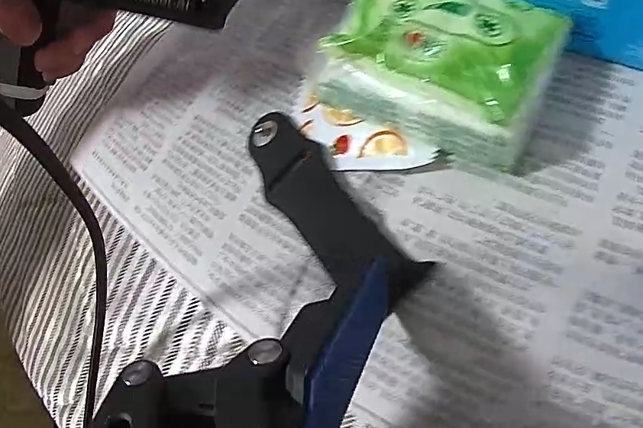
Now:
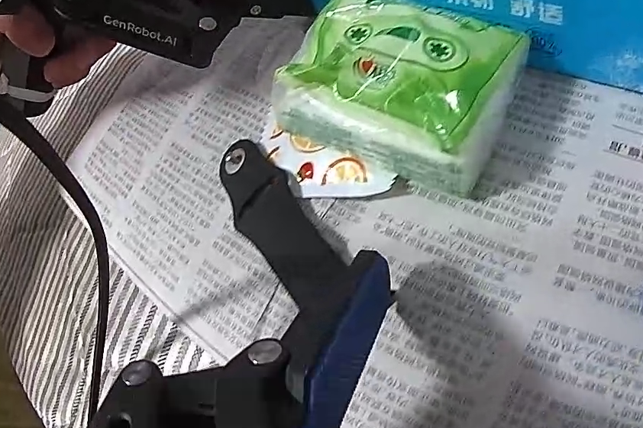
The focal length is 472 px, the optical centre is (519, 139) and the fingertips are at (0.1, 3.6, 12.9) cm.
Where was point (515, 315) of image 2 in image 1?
[557, 287]
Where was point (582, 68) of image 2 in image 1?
[619, 53]
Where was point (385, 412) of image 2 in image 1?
[424, 386]
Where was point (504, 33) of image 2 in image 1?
[548, 15]
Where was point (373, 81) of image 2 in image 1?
[422, 53]
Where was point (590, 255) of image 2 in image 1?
[630, 230]
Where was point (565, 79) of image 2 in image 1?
[602, 64]
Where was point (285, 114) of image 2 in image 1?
[324, 85]
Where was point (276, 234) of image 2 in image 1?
[308, 208]
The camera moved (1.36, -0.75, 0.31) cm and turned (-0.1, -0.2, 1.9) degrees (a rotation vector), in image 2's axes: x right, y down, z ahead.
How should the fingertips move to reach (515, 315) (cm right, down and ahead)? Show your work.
Same point in image 1: (557, 287)
Lens distortion: small
Without the rotation = (557, 287) rotated by (0.1, 0.2, -1.9) degrees = (564, 285)
Disparity in x = 564 - 515 = 49 px
Pixels from centre = 564 - 519 = 45 px
Depth = (focal length * move right - pixels from centre * move ahead) / disparity = (472 * 1.36 - 45 * 0.31) / 49 = (641.92 - 13.95) / 49 = 627.97 / 49 = 12.8 cm
Right of the camera ≈ -0.1 cm
Down from the camera ≈ 5.0 cm
From the fingertips = (right, down, depth) - fingertips = (-0.1, 5.0, 12.8) - (0.1, 3.6, 12.9) = (-0.2, 1.4, -0.1) cm
Between the fingers? maybe
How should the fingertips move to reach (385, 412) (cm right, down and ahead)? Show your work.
Same point in image 1: (424, 386)
Lens distortion: too large to triangulate
Estimated depth ≈ 11.0 cm
Right of the camera ≈ -3.7 cm
Down from the camera ≈ 7.5 cm
From the fingertips = (right, down, depth) - fingertips = (-3.7, 7.5, 11.0) - (0.1, 3.6, 12.9) = (-3.8, 3.9, -1.9) cm
Between the fingers? no
